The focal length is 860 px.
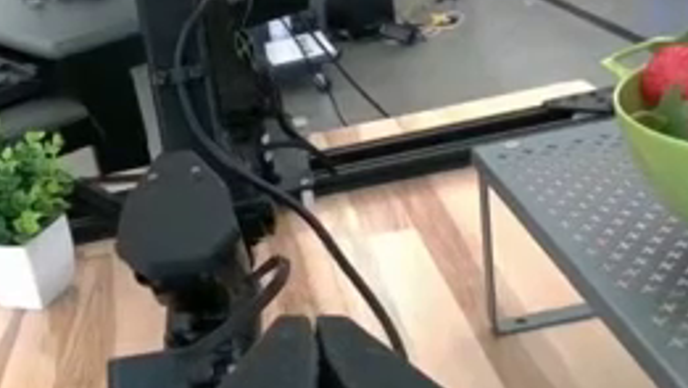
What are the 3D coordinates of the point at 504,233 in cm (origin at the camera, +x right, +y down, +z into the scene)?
(13.4, 3.4, 75.5)

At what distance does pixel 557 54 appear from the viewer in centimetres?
389.9

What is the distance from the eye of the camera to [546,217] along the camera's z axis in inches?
18.79

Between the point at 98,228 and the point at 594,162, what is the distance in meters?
0.514

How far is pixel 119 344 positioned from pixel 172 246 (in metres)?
0.274

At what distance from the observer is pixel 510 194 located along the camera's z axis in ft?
1.683

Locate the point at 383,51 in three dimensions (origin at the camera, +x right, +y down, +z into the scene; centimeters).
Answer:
(18.4, -71.1, 437.6)

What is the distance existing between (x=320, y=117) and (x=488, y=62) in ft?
2.819

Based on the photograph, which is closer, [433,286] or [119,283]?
[433,286]

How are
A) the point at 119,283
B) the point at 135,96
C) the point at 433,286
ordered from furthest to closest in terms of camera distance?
1. the point at 135,96
2. the point at 119,283
3. the point at 433,286

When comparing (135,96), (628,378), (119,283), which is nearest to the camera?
(628,378)

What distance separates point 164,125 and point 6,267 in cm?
27.5

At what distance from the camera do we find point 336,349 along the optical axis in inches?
3.72

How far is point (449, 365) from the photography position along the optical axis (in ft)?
1.944

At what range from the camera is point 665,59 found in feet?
1.400

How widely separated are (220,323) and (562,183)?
21.2cm

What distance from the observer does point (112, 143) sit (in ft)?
3.701

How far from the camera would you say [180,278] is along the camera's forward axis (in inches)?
16.92

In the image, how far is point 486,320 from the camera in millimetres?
637

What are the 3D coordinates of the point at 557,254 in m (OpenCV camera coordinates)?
(0.105, 0.031, 0.447)

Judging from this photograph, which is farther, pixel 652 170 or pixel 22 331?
pixel 22 331

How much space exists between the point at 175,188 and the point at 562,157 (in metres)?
0.244

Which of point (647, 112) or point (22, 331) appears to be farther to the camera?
point (22, 331)
